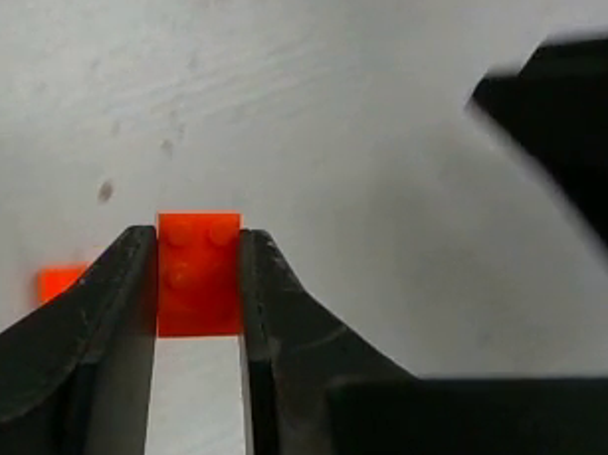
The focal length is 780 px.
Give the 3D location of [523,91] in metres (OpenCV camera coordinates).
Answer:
(0.056, -0.035, 0.201)

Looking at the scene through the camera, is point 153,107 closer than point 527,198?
Yes

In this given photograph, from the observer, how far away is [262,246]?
13.2cm

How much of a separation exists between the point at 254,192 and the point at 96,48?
0.227 ft

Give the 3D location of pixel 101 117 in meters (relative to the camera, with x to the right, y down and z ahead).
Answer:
(-0.063, -0.034, 0.237)

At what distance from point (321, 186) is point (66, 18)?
0.100 meters

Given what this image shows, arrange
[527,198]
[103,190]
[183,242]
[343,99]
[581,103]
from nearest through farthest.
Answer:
1. [183,242]
2. [581,103]
3. [103,190]
4. [343,99]
5. [527,198]

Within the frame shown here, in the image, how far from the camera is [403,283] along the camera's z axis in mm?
274

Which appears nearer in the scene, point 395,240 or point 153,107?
point 153,107

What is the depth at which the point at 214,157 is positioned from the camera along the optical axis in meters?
0.250

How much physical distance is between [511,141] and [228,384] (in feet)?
0.372

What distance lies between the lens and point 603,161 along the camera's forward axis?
7.65 inches

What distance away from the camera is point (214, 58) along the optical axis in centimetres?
25.2

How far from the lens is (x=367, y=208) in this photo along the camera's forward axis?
27.1cm

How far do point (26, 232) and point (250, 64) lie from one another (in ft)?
0.300

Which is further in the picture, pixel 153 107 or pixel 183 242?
pixel 153 107

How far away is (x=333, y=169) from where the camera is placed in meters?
0.267

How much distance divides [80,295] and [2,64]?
14.8 centimetres

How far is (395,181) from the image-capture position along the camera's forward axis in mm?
276

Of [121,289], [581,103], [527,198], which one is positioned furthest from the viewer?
[527,198]

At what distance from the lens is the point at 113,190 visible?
237 millimetres

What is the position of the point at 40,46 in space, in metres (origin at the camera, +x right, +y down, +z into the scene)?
(-0.082, -0.056, 0.231)

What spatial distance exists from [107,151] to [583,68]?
138 mm
